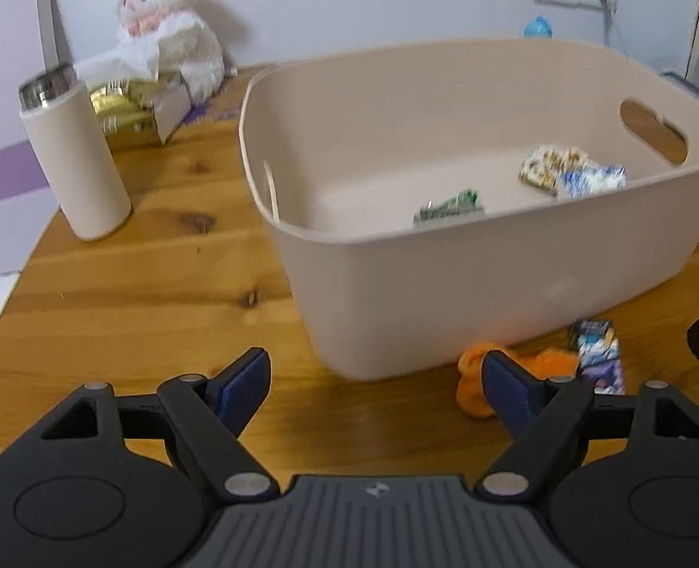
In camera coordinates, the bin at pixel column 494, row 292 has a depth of 183 millimetres.
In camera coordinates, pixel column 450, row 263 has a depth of 161 millimetres.
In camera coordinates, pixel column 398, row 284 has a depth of 165 millimetres.
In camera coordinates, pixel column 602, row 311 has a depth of 235 millimetres.
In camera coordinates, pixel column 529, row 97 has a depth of 330 millimetres.
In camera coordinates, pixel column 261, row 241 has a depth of 330 millimetres.
